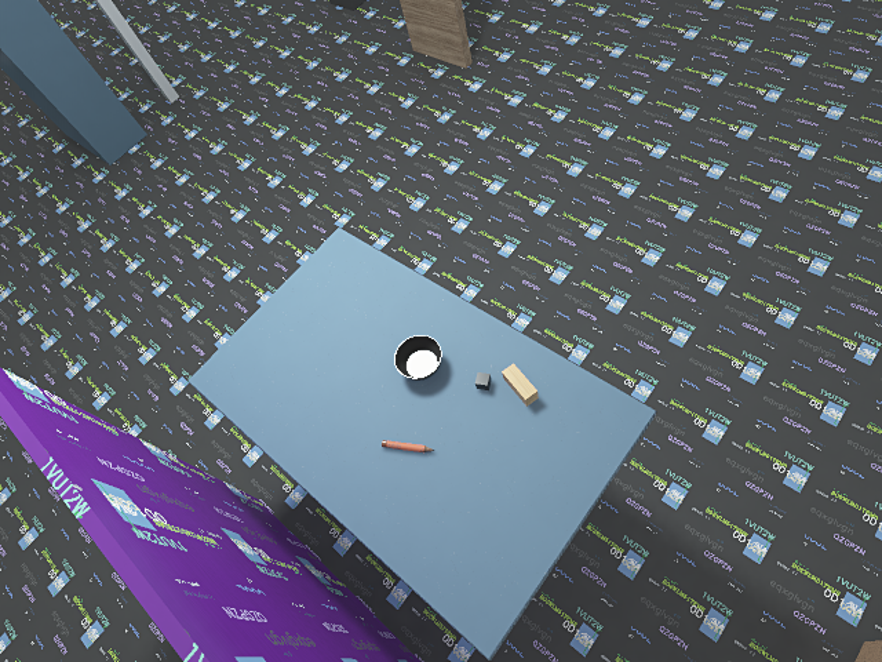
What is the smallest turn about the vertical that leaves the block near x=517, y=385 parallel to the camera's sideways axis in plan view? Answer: 57 deg
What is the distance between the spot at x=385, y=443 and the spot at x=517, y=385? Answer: 29 centimeters
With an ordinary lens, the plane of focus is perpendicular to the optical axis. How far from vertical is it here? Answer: 58 deg
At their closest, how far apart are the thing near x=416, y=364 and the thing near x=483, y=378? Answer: 8 centimeters
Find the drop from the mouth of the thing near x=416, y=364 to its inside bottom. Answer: 4 centimeters
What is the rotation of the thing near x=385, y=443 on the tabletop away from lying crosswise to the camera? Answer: 11 deg
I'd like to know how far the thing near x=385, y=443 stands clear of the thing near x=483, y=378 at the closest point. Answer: 15 centimeters
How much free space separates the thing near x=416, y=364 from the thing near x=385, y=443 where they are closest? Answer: 13 centimeters
